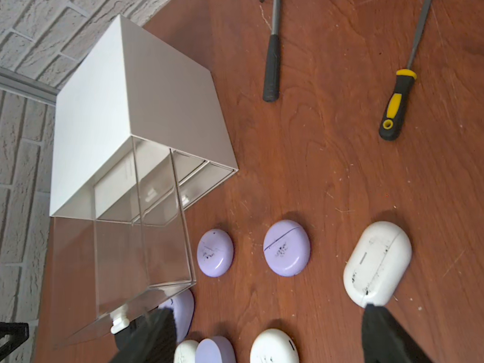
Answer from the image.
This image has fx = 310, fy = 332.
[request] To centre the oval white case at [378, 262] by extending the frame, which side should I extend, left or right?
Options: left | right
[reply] right
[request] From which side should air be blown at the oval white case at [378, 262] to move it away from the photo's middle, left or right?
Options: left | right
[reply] left
